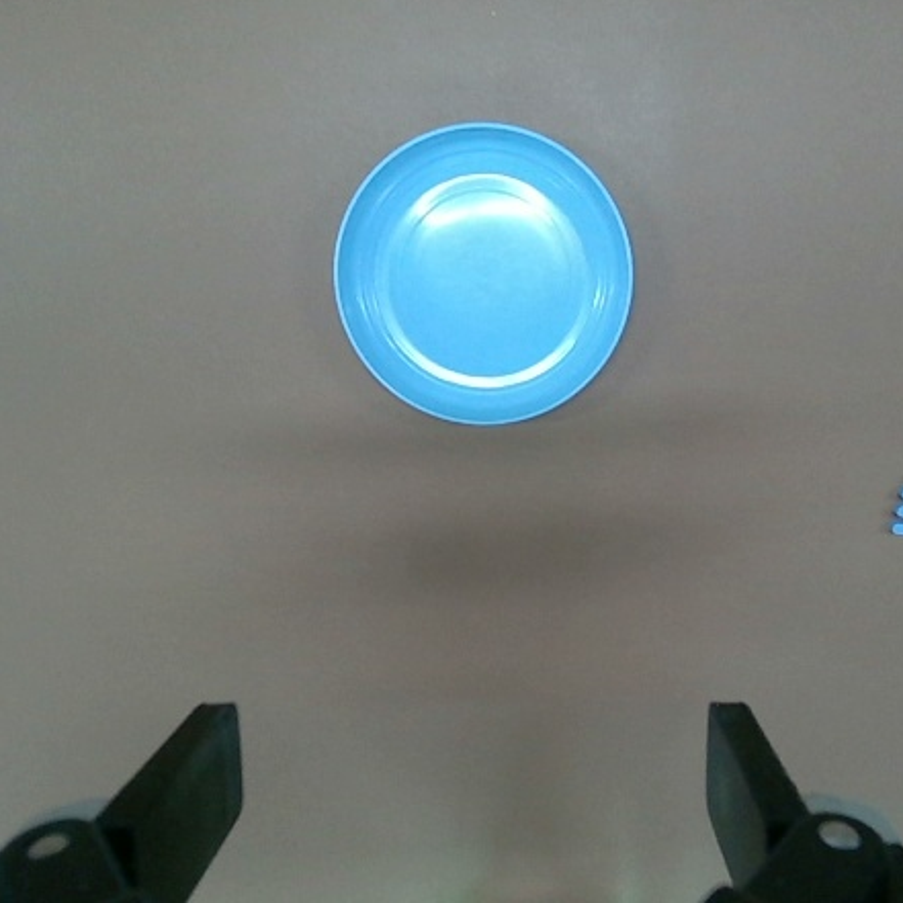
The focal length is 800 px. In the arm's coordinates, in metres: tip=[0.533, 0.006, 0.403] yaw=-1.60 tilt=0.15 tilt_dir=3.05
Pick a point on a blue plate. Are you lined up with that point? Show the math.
Blue plate: pixel (482, 259)
Spot straight below the gripper: (516, 372)
Gap right in the picture ≈ -0.021 m
Gap up in the picture ≈ 0.077 m
Picture right, in the arm's axes = (cos(yaw), sin(yaw)) = (cos(-1.60), sin(-1.60)) = (-0.029, -1.000)
Picture up, in the arm's axes = (-sin(yaw), cos(yaw)) = (1.000, -0.029)
Move = gap right × picture right + gap up × picture up = -0.021 × (-0.029, -1.000) + 0.077 × (1.000, -0.029) = (0.078, 0.019) m
New position = tip + move = (0.533, 0.006) + (0.078, 0.019) = (0.611, 0.025) m
Distance to move = √(0.078² + 0.019²) = 0.080 m
Lined up (within 0.02 m)? 0.080 ≥ 0.02, so no
